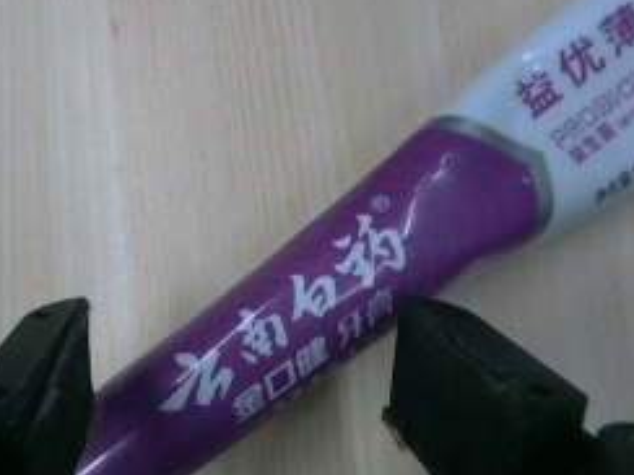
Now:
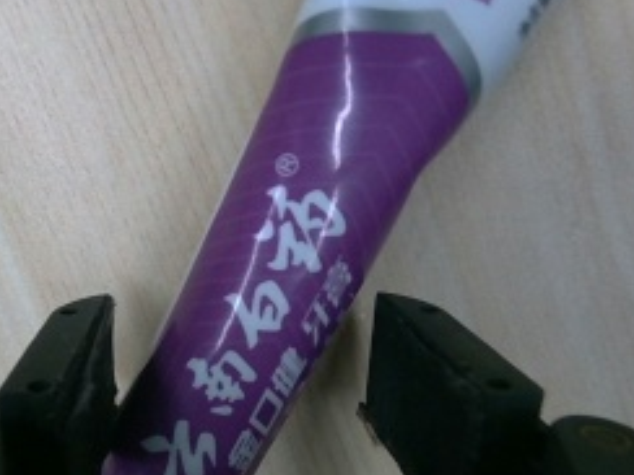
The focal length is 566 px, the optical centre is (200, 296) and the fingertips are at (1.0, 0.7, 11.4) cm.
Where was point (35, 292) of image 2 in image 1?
[133, 269]
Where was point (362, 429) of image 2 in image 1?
[386, 434]
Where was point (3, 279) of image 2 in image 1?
[112, 255]
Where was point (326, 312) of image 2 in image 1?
[361, 325]
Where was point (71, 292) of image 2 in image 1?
[163, 278]
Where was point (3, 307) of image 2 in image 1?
[104, 277]
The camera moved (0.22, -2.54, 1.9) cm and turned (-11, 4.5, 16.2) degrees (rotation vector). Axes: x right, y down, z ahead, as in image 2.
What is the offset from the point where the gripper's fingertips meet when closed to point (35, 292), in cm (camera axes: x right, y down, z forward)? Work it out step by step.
Same point in image 1: (133, 269)
Lens distortion: small
Corrected for the turn = (133, 269) rotated by (11, -4.5, -16.2) degrees = (65, 185)
Shift in y = 185 - 292 = -107 px
Pixels from centre = 185 - 296 = -111 px
Depth = (focal length * move down - pixels from centre * move ahead) / shift = (566 * (-2.54) - (-111) * 1.9) / (-107) = (-1437.64 - (-210.9)) / (-107) = -1226.74 / (-107) = 11.5 cm
Right of the camera = (x - centre x) * depth / focal length = (35 - 200) * 11.5 / 566 = -3.4 cm
Down from the camera = (y - centre y) * depth / focal length = (292 - 296) * 11.5 / 566 = -0.1 cm
From the fingertips = (right, down, depth) - fingertips = (-3.4, -0.1, 11.5) - (1.0, 0.7, 11.4) = (-4.4, -0.8, 0.1) cm
Would the fingertips close on that exact spot? maybe
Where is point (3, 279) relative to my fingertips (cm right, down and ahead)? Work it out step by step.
Same point in image 1: (112, 255)
Lens distortion: small
Corrected for the turn = (112, 255) rotated by (11, -4.5, -16.2) degrees = (39, 177)
Shift in y = 177 - 279 = -102 px
Pixels from centre = 177 - 296 = -119 px
Depth = (focal length * move down - pixels from centre * move ahead) / shift = (566 * (-2.54) - (-119) * 1.9) / (-102) = (-1437.64 - (-226.1)) / (-102) = -1211.54 / (-102) = 11.9 cm
Right of the camera = (x - centre x) * depth / focal length = (3 - 200) * 11.9 / 566 = -4.1 cm
Down from the camera = (y - centre y) * depth / focal length = (279 - 296) * 11.9 / 566 = -0.4 cm
From the fingertips = (right, down, depth) - fingertips = (-4.1, -0.4, 11.9) - (1.0, 0.7, 11.4) = (-5.1, -1.1, 0.5) cm
Would the fingertips close on that exact spot? no
